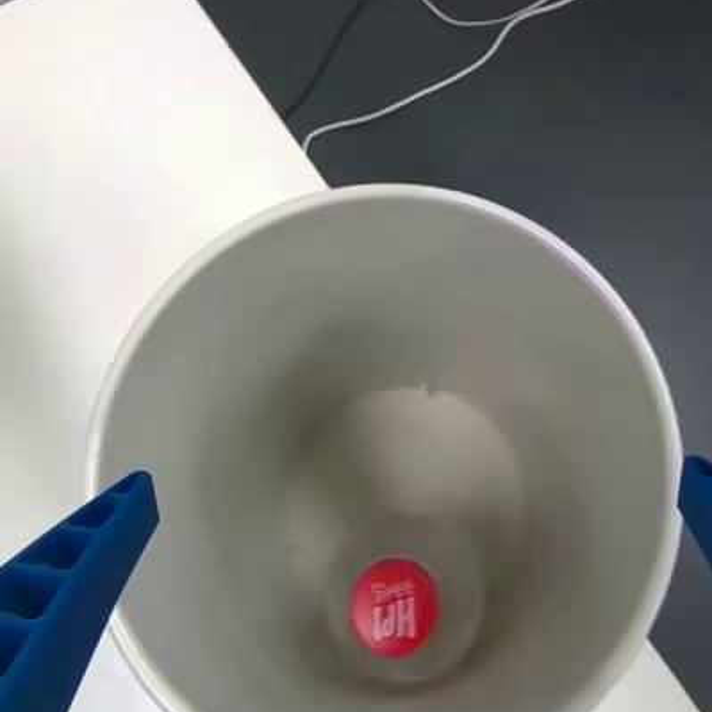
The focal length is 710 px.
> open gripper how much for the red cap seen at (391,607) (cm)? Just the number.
3.0
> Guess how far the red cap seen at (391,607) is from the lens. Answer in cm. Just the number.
23.6
